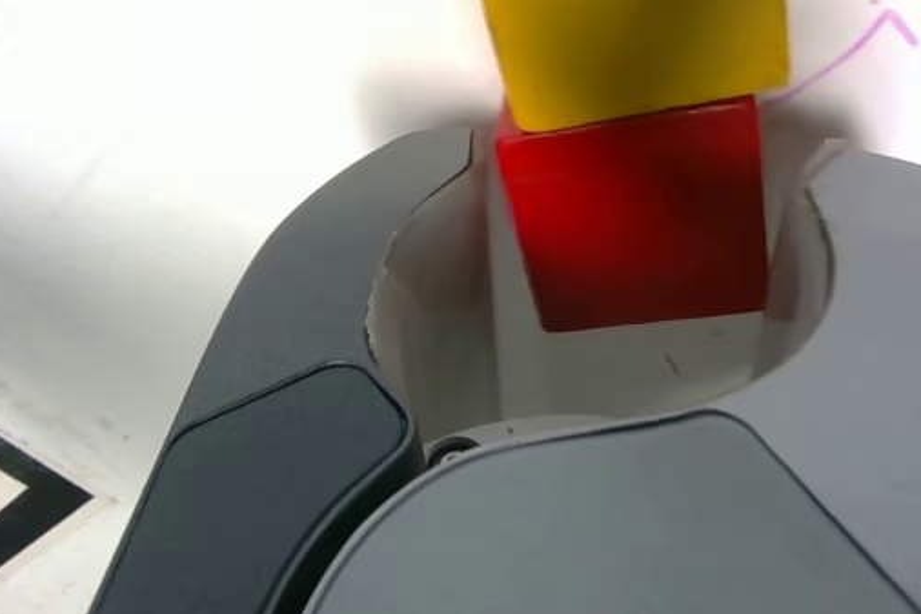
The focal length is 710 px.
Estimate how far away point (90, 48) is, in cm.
15.8
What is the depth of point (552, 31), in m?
0.103
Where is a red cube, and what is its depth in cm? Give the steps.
Pixel: (636, 210)
Endpoints: (515, 222), (764, 207)
Size in pixels = √((764 - 515)² + (222 - 207)²) = 249 px
Real size ≈ 4.0 cm
Depth = focal length · real size / size in pixels = 710 · 4.0 / 249 = 11.4 cm
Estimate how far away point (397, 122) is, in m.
0.158
